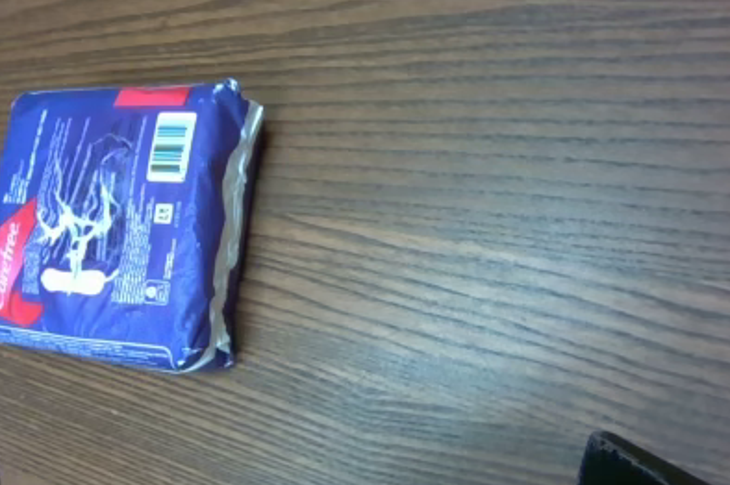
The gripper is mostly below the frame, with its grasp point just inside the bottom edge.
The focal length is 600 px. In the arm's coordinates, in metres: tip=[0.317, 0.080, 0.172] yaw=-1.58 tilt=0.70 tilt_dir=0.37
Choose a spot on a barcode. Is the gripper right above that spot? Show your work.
Barcode: at (175, 123)
Where the gripper would land: (407, 407)
Error right in the picture ≈ -0.091 m
Error up in the picture ≈ 0.122 m
Picture right, in the arm's axes = (cos(yaw), sin(yaw)) = (cos(-1.58), sin(-1.58)) = (-0.009, -1.000)
Picture up, in the arm's axes = (-sin(yaw), cos(yaw)) = (1.000, -0.009)
Move = error right × picture right + error up × picture up = -0.091 × (-0.009, -1.000) + 0.122 × (1.000, -0.009) = (0.123, 0.090) m
Target = tip + move = (0.317, 0.080) + (0.123, 0.090) = (0.440, 0.170) m
Distance to move = √(0.123² + 0.090²) = 0.152 m
Lined up (within 0.02 m)? 0.152 ≥ 0.02, so no
